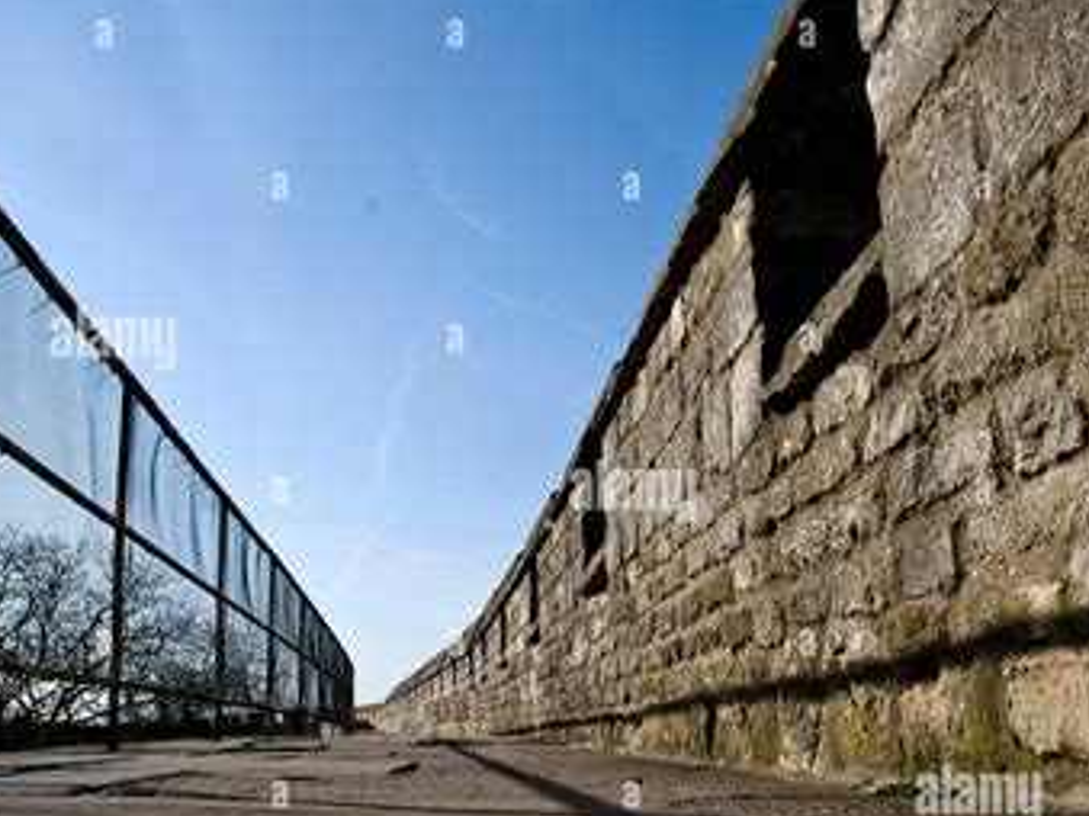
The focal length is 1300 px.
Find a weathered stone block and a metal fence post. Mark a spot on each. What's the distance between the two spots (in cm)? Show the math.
Weathered stone block: pixel (929, 194), depth ≈ 194.9 cm
Metal fence post: pixel (120, 560), depth ≈ 370.5 cm
Gap in the image plane ≈ 199.0 cm
Depth gap = 370.5 − 194.9 = 175.6 cm
Straight-line distance = √(gap in the image plane² + depth gap²) = √(199.0² + 175.6²) = 265.4 cm
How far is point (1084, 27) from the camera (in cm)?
163.7
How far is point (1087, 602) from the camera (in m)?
1.584
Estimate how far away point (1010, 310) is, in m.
1.749
